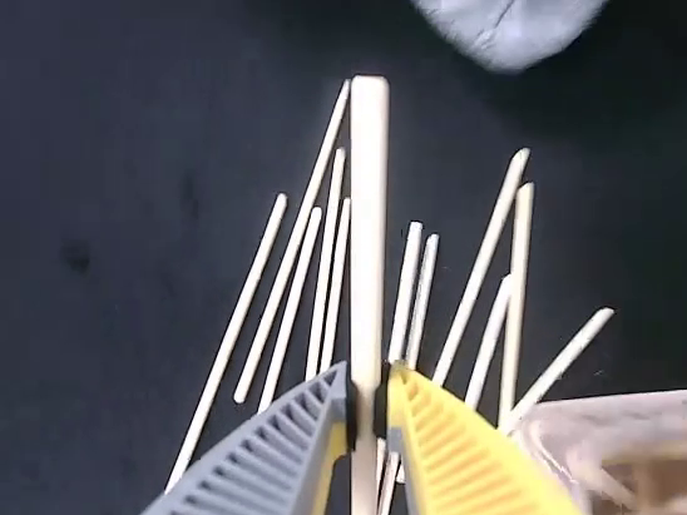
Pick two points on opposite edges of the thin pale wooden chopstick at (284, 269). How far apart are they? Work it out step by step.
Physical size ≈ 20.6 cm
Edges: (238, 401), (349, 84)
Apparent size = √((349 − 238)² + (401 − 84)²) = 336 px
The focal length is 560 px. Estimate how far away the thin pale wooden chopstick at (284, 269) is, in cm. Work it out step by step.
Depth = focal length × physical size ÷ apparent size = 560 × 20.6 ÷ 336 = 34.3 cm
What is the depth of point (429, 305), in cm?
32.9
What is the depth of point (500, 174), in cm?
34.0
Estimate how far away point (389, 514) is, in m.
0.312
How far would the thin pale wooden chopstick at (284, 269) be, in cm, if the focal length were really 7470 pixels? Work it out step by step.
Depth = focal length × physical size ÷ apparent size = 7470 × 20.6 ÷ 336 = 458.0 cm
